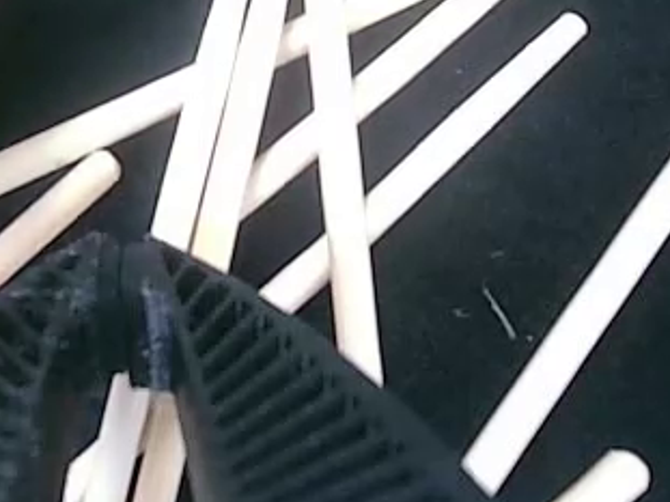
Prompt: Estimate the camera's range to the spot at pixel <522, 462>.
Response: 15.3 cm, roughly.

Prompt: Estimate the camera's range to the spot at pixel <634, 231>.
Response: 15.5 cm, roughly.

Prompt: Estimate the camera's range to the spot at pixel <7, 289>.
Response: 11.3 cm, roughly.

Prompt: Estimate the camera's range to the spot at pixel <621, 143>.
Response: 15.8 cm, roughly.

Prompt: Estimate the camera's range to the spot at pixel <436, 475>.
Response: 9.4 cm, roughly.

